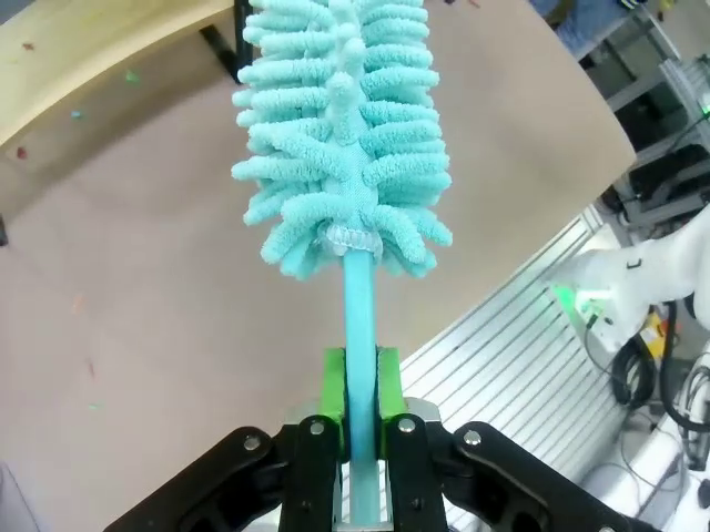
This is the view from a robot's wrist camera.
Measured from the camera, is the spot at pixel (153, 251) farther than the spot at pixel (375, 412)? Answer: yes
How much is the distance from the spot at pixel (374, 47) to the spot at pixel (118, 349) (centimetres)? Number only. Answer: 45.3
Taking 100 cm as the threshold, is the spot at pixel (500, 42) beyond it from the camera? Answer: no
What depth does the camera see the spot at pixel (118, 349) at (centimetres)? Number only. Answer: 42.4
Pick the nearer of the spot at pixel (171, 236) and the spot at pixel (555, 164). Answer: spot at pixel (171, 236)
